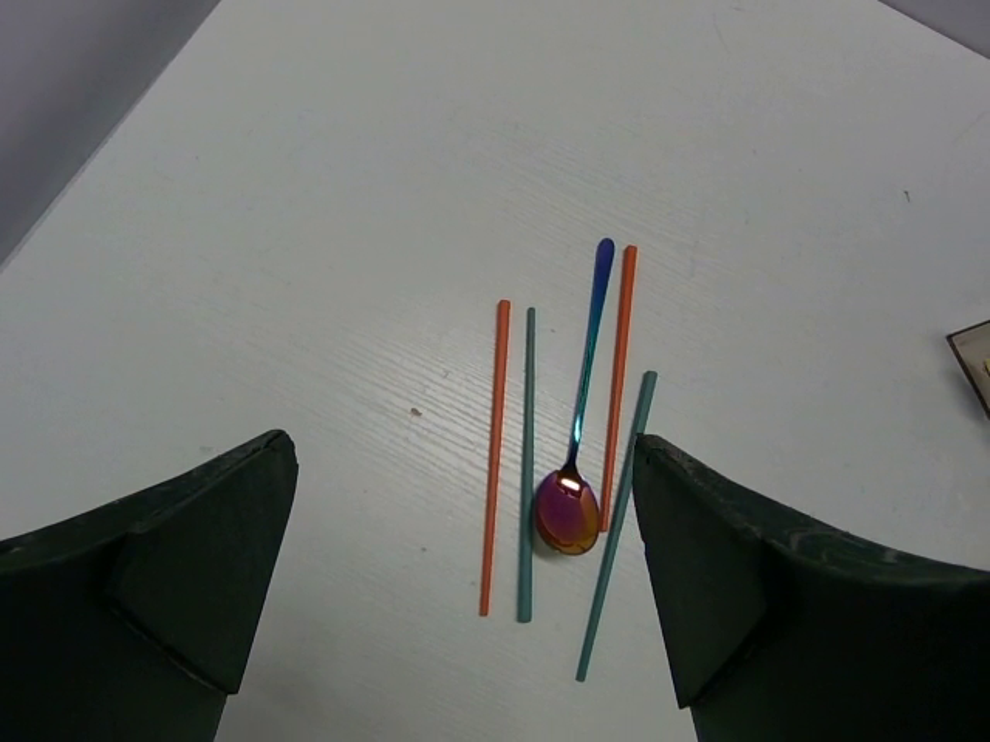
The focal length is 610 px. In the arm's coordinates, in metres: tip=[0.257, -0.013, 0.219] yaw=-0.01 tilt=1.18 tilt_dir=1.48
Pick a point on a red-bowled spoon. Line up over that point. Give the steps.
Red-bowled spoon: pixel (568, 510)
Going straight down, the gripper lands at: (407, 507)
Offset right in the picture ≈ 0.088 m
Offset up in the picture ≈ -0.002 m
Picture right, in the arm's axes = (cos(yaw), sin(yaw)) = (cos(-0.01), sin(-0.01)) = (1.000, -0.010)
Picture up, in the arm's axes = (-sin(yaw), cos(yaw)) = (0.010, 1.000)
Move = offset right × picture right + offset up × picture up = 0.088 × (1.000, -0.010) + (-0.002) × (0.010, 1.000) = (0.088, -0.003) m
Target = tip + move = (0.257, -0.013) + (0.088, -0.003) = (0.345, -0.016) m
Distance to move = √(0.088² + (-0.003)²) = 0.088 m
Lined up to begin with (within 0.02 m)? 0.088 ≥ 0.02, so no
